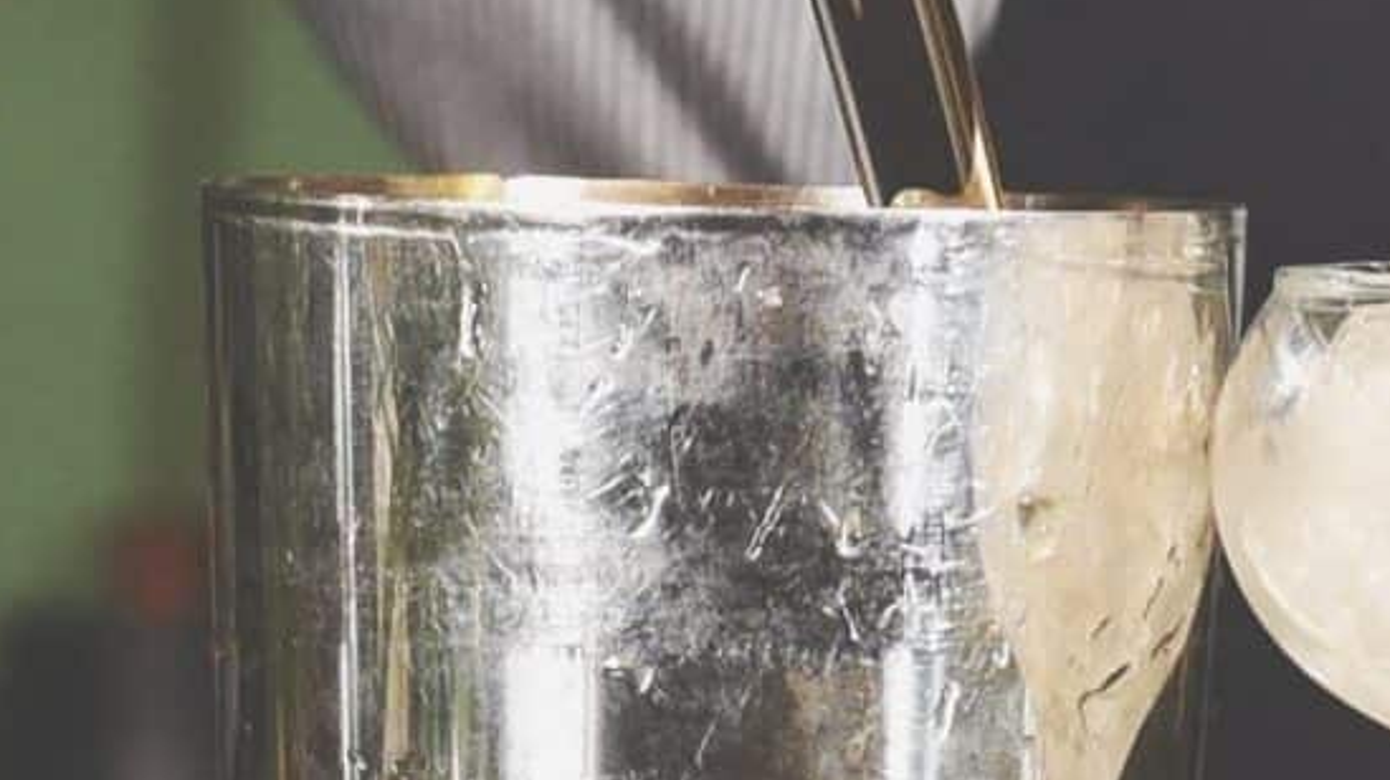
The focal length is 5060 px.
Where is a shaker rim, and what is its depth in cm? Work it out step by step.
Location: (639, 201)
Endpoints: (203, 193), (1244, 208)
Apparent size = sqrt((1244 - 203)**2 + (208 - 193)**2) = 1041 px
Physical size ~ 8.4 cm
Distance = focal length * physical size / apparent size = 5060 * 8.4 / 1041 = 40.8 cm
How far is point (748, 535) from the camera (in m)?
0.390
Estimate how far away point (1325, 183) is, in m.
0.681
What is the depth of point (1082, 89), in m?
0.672
